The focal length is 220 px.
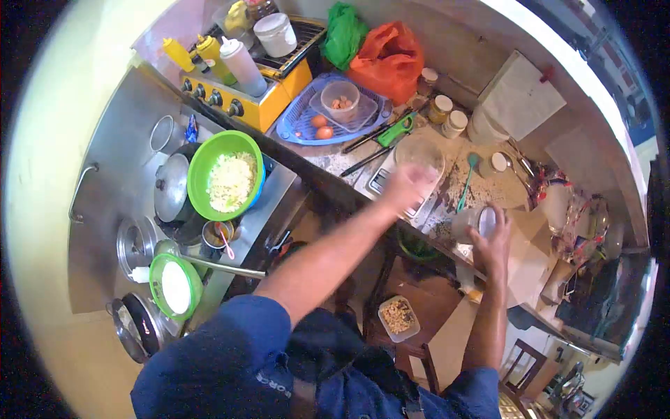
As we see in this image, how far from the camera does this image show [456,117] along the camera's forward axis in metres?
0.545

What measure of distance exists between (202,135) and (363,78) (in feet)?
2.121

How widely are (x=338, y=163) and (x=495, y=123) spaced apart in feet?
1.488

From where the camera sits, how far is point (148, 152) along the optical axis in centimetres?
69.3

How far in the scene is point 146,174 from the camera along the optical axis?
0.715 m

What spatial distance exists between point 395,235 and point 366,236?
1.747 feet

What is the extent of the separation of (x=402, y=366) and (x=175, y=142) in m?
1.236

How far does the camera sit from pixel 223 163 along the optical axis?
584 mm

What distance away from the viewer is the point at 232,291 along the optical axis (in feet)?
1.903

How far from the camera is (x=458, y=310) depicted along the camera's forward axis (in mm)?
1462

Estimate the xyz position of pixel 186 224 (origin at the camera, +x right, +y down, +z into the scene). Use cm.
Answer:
(-51.5, 5.6, 61.8)

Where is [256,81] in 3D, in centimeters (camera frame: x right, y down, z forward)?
(-20.2, -32.2, 45.4)

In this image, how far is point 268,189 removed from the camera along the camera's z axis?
607 millimetres

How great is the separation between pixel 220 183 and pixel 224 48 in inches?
14.07

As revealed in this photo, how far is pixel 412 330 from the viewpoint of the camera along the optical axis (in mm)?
828

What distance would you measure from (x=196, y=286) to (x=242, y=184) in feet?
1.182

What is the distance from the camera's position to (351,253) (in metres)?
0.359

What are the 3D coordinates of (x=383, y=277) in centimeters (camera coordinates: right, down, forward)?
(20.1, 28.9, 86.4)
